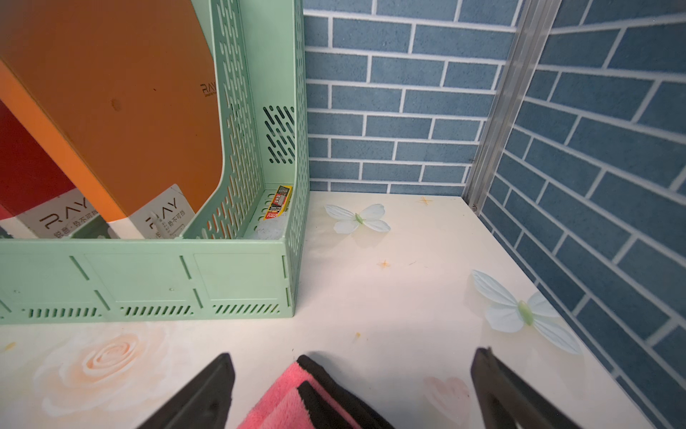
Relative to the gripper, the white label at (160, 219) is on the left.
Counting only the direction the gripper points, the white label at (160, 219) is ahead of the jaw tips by 0.130 m.
